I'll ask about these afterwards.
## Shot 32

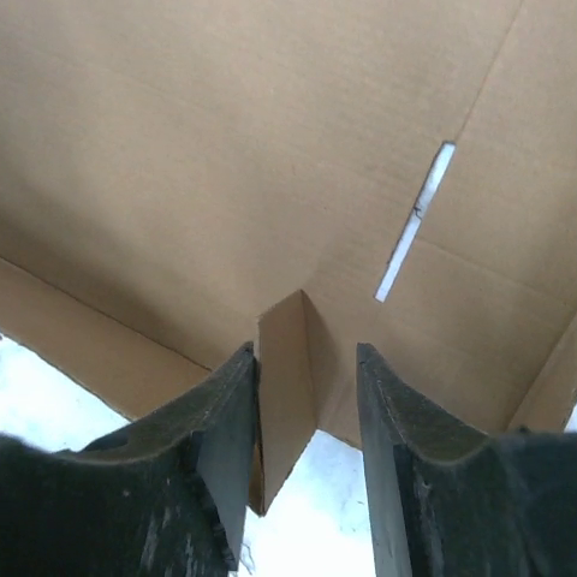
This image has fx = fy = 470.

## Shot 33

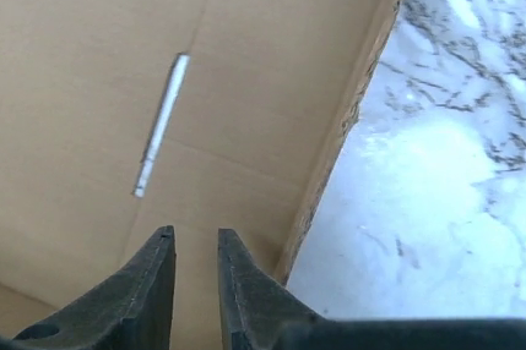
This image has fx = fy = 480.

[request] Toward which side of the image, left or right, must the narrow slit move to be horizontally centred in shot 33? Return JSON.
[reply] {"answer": "right"}
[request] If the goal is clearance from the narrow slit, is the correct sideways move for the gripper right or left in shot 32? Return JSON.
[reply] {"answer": "left"}
